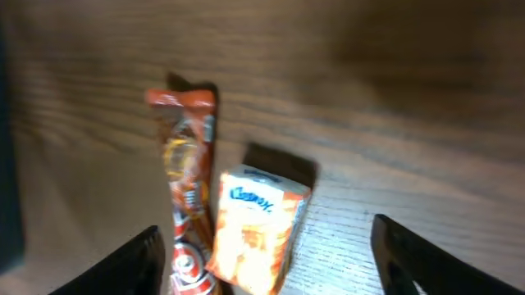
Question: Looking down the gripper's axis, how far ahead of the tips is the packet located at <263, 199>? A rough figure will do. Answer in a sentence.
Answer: The along-axis distance from the fingertips to the packet located at <263, 199> works out to 2in.

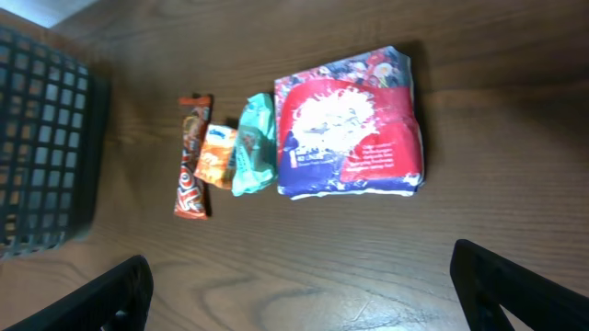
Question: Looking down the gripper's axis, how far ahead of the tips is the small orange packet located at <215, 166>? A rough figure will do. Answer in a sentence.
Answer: The along-axis distance from the fingertips to the small orange packet located at <215, 166> works out to 10in.

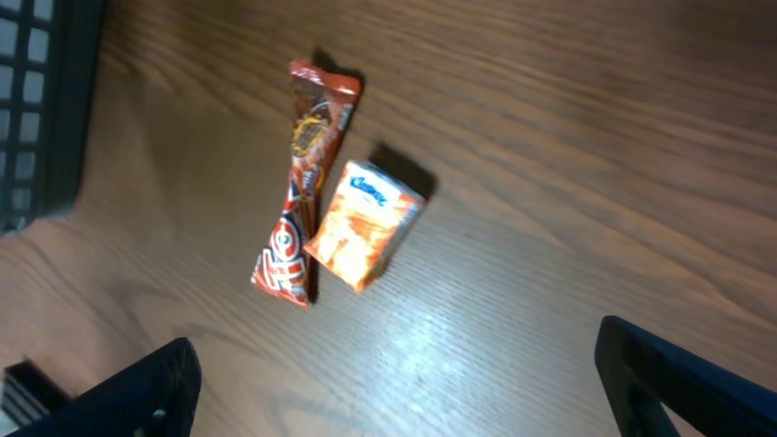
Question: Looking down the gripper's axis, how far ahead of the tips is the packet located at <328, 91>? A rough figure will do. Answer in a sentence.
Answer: The along-axis distance from the fingertips to the packet located at <328, 91> works out to 8in.

